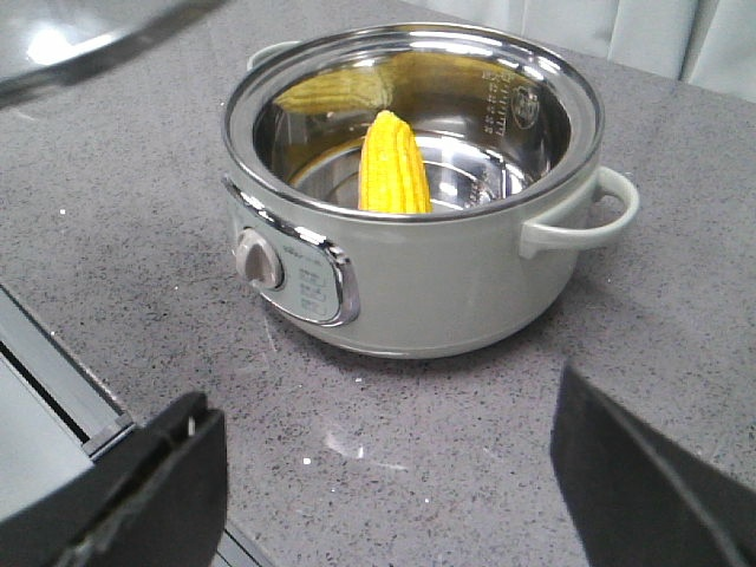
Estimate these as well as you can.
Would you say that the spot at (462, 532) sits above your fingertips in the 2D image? no
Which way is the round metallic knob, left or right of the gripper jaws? left
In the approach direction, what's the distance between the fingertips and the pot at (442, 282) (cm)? 20
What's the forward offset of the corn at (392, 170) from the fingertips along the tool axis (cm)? 29
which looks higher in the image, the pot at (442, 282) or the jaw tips the pot at (442, 282)
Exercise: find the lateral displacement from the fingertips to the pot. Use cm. right: 3
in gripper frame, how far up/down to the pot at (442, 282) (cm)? down: 5
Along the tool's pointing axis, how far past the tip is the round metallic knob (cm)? 23
